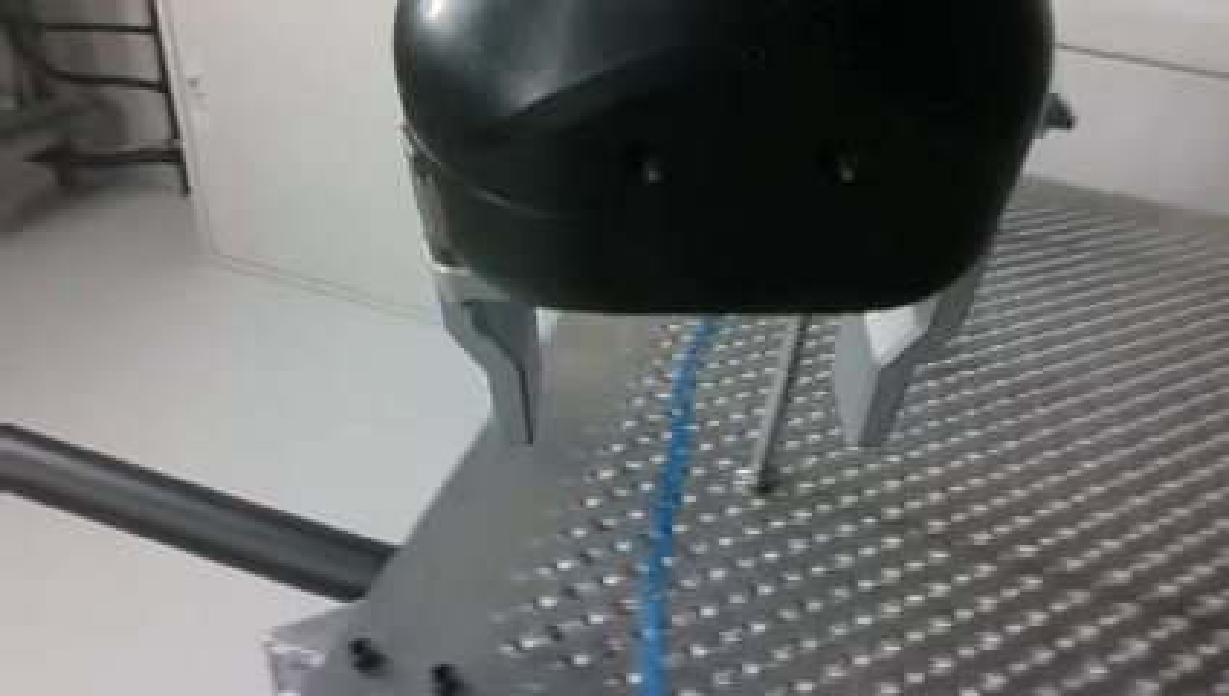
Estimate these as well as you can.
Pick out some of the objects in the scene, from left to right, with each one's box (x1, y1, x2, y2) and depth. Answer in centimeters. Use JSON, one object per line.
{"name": "black pipe", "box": [0, 426, 394, 600], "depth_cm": 38.7}
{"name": "black pipe", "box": [9, 29, 168, 96], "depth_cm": 175.9}
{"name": "black pipe", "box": [29, 145, 183, 168], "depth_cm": 190.3}
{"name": "black pipe", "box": [145, 0, 191, 197], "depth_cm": 183.1}
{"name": "white cabinet", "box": [165, 0, 435, 313], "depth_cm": 153.4}
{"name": "thin gray metal rod", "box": [751, 316, 809, 493], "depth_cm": 41.0}
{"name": "white cabinet", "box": [1029, 0, 1229, 215], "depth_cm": 111.8}

